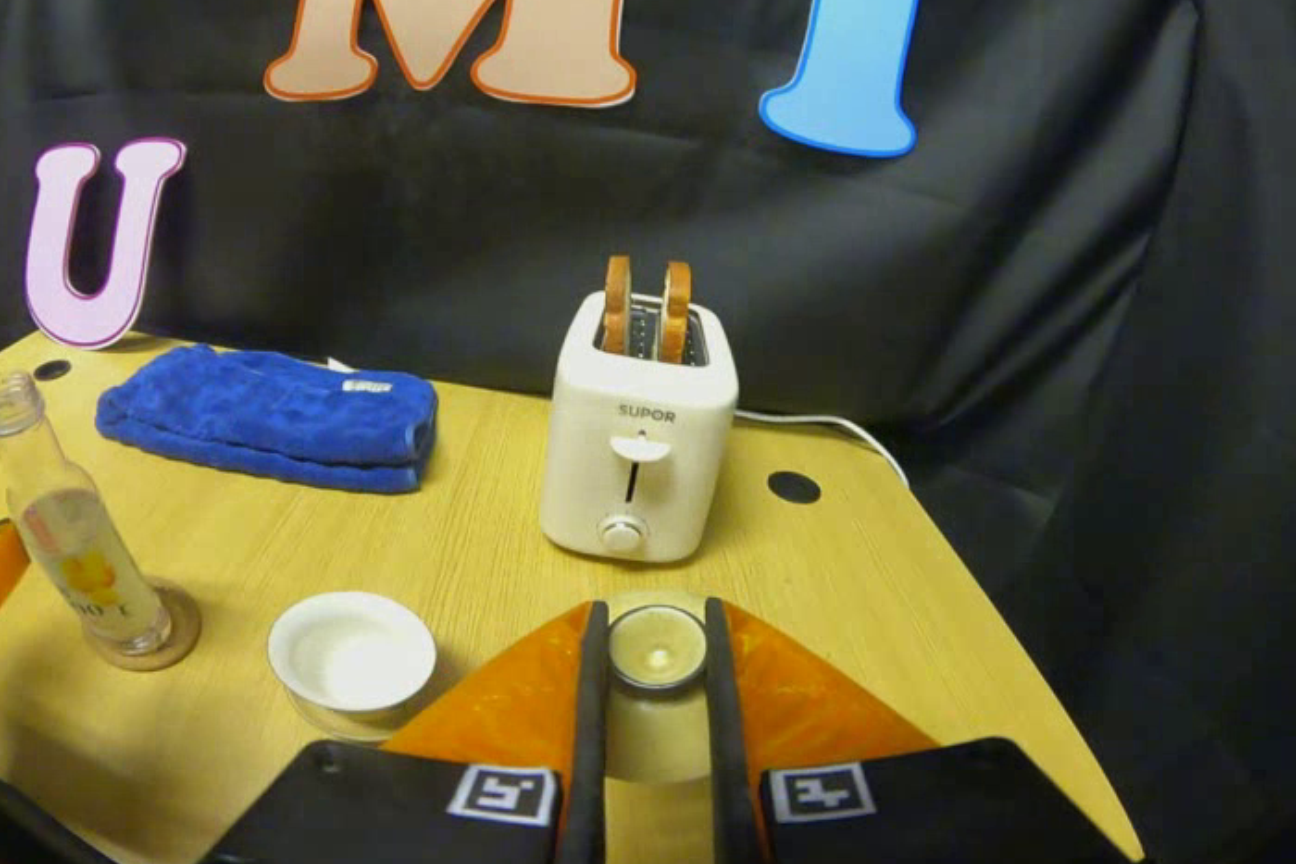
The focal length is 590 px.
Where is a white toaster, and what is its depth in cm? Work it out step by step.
Position in the image: (637, 407)
Opposite edges: (552, 414), (724, 443)
Apparent size = √((724 − 552)² + (443 − 414)²) = 174 px
Real size ≈ 11.6 cm
Distance = focal length × real size / apparent size = 590 × 11.6 / 174 = 39.3 cm
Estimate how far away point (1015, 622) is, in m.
0.648
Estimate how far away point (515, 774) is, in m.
0.065
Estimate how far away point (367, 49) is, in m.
0.458
